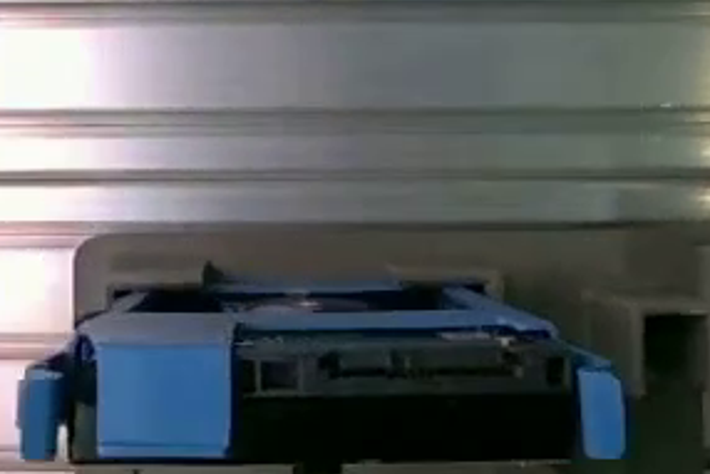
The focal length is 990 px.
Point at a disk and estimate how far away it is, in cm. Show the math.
Position in the image: (306, 378)
Edge pixels: (36, 364), (619, 377)
Size in pixels = √((619 - 36)² + (377 - 364)²) = 583 px
Physical size ≈ 11.4 cm
Distance = focal length × physical size / size in pixels = 990 × 11.4 / 583 = 19.4 cm
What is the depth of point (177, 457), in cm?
19.1
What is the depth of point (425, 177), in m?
0.350
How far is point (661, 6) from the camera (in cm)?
35.0
